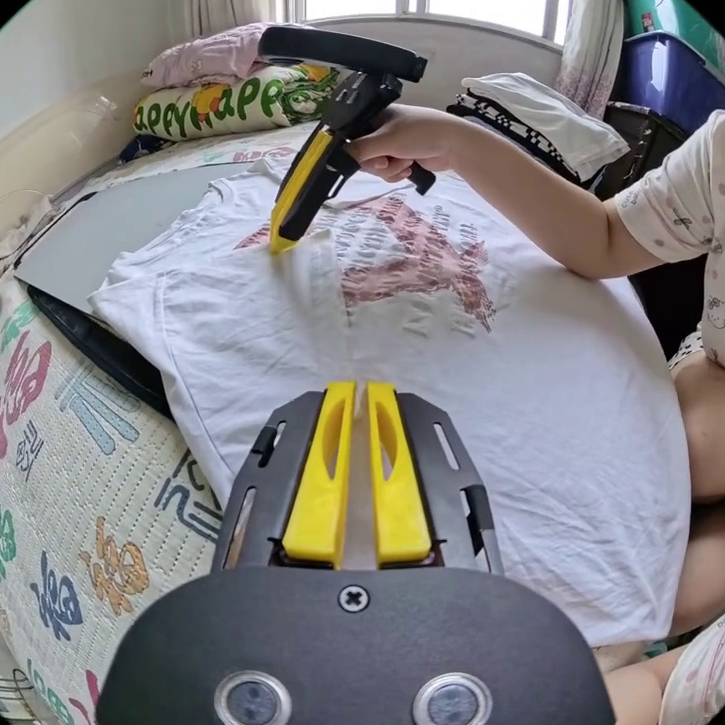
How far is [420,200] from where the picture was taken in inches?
24.86

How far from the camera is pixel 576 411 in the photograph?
1.059ft

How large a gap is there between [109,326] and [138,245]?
0.308 m

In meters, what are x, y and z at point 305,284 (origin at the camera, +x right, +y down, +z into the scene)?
(-0.093, -0.129, 0.450)

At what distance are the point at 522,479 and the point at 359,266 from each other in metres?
0.406

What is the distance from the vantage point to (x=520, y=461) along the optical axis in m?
0.290

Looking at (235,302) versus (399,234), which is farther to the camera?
(399,234)

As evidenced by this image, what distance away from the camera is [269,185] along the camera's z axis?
2.341 feet

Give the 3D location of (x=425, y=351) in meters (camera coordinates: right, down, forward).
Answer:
(0.086, -0.015, 0.376)

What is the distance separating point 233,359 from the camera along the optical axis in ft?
1.201

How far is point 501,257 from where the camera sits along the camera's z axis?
20.12 inches

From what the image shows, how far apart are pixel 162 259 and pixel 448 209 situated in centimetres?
67.5

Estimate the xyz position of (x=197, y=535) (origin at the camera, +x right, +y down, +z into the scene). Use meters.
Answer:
(-0.191, 0.196, 0.252)

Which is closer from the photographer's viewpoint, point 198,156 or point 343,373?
point 343,373

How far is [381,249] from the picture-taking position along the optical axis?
1.656 ft

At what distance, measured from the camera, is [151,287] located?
1.508 ft

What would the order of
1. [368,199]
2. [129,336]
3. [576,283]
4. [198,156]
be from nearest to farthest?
[129,336]
[576,283]
[368,199]
[198,156]

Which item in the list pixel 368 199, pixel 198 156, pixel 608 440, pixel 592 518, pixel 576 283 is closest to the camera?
pixel 592 518

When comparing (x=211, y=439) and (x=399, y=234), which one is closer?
(x=211, y=439)

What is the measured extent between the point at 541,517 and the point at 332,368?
0.312m

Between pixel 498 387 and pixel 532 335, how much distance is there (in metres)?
0.128

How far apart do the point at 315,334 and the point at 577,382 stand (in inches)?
15.55

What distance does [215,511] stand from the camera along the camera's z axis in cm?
27.0
